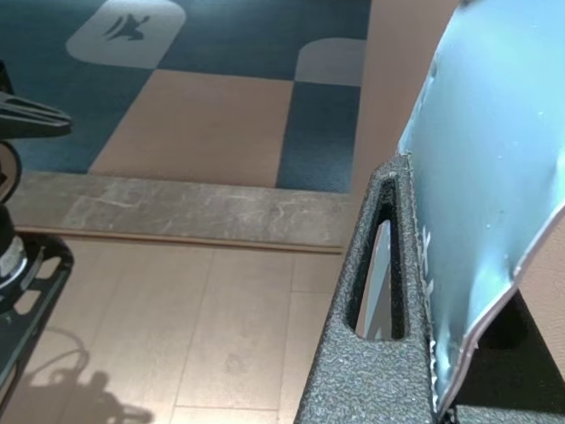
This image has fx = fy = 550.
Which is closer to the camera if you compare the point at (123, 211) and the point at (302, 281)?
The point at (302, 281)
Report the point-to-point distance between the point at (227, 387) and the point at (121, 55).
Around 1.68 m
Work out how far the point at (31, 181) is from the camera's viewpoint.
Around 1.70 m
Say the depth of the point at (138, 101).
Around 2.07 m
